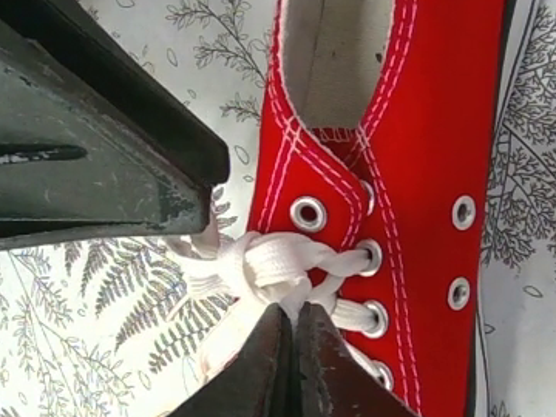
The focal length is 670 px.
Input: Going by depth from the camera, is pixel (473, 85) the nearer one relative to pixel (99, 337)?
1. Yes
2. No
Output: 1
Input: Would you say pixel (14, 320) is behind pixel (233, 8), depth-wise, from the camera's view?
1. No
2. Yes
Output: 2
Input: what depth is pixel (128, 76) at
1. 18.9 centimeters
2. 34.2 centimeters
Output: 1
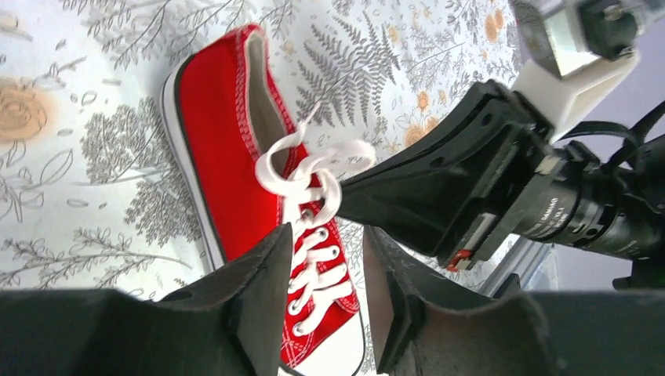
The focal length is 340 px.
Input: Going by depth from the camera, is pixel (427, 298) the nearer one relative to pixel (511, 108)?
1. No
2. Yes
Output: 2
Input: Would you say pixel (235, 61) is behind pixel (448, 262), depth-wise, from the camera's view?
1. Yes
2. No
Output: 2
Input: what depth is pixel (463, 207) at
1. 33.7 centimeters
2. 19.0 centimeters
3. 59.8 centimeters
Output: 2
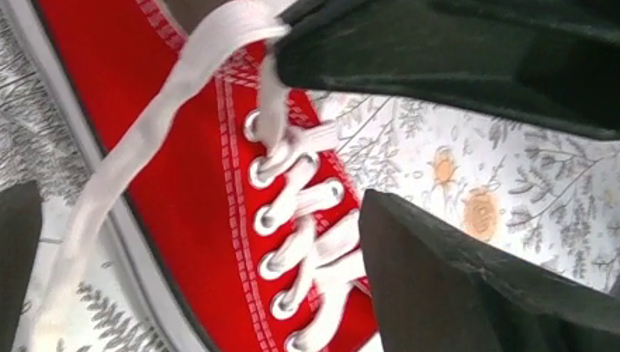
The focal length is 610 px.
Input: Going by depth from the camera, is pixel (335, 55) the nearer one relative to pixel (42, 314)?
1. No
2. Yes
Output: 2
Input: Would you say pixel (159, 2) is behind pixel (194, 283), depth-wise, from the camera's view?
1. Yes
2. No
Output: 2
Input: what depth is pixel (474, 72) at
1. 14.0 centimeters
2. 9.0 centimeters
Output: 1
